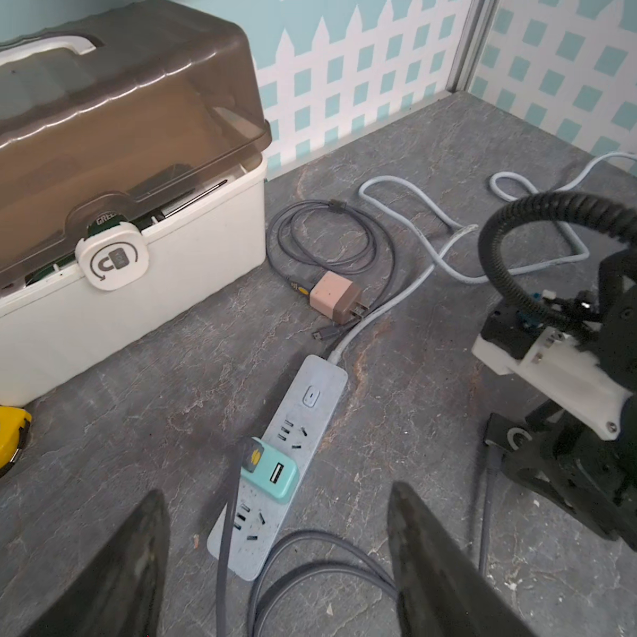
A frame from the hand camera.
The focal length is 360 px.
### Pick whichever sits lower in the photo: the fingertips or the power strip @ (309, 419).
the fingertips

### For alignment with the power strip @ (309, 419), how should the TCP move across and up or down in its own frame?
right 32 millimetres / down 133 millimetres

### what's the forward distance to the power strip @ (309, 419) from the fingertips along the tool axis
174 millimetres

